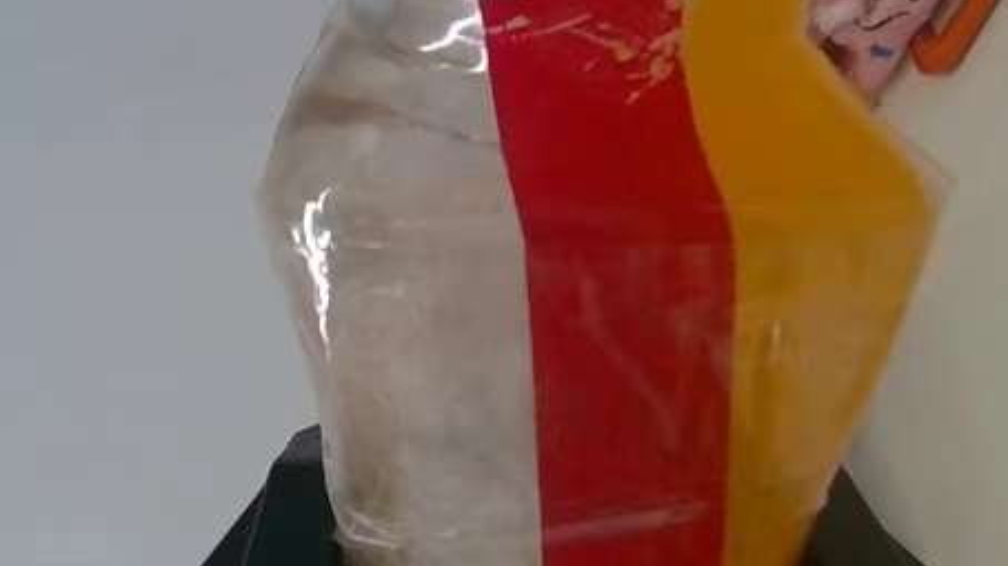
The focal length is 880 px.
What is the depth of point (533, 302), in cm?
5.7
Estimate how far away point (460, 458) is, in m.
0.06
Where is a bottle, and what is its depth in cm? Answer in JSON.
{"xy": [627, 478], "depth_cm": 6.1}
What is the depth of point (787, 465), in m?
0.06
